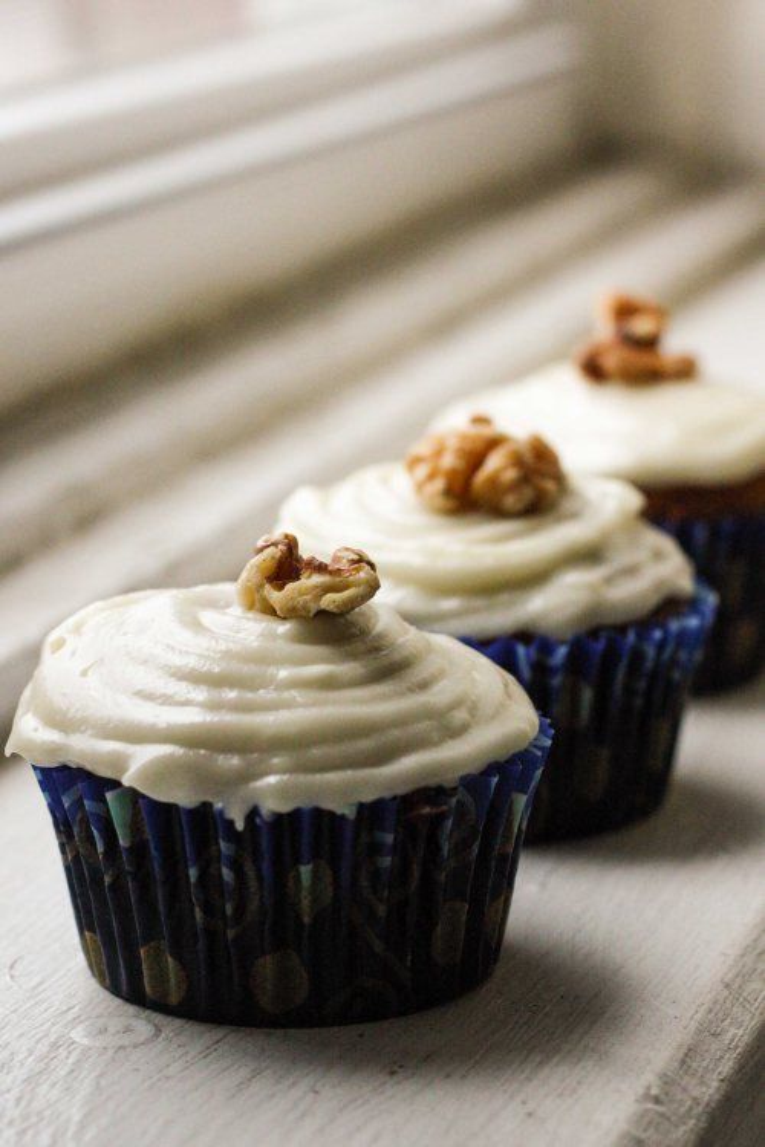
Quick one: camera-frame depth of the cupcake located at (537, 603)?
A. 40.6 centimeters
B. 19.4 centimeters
A. 40.6 centimeters
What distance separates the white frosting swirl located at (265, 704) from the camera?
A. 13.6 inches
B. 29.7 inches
A. 13.6 inches
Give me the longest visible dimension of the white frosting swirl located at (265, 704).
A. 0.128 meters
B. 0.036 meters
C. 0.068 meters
C. 0.068 meters
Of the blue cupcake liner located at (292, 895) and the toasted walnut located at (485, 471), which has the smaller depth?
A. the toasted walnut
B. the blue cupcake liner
B. the blue cupcake liner
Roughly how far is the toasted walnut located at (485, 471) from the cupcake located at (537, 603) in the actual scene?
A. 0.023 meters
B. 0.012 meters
A. 0.023 meters
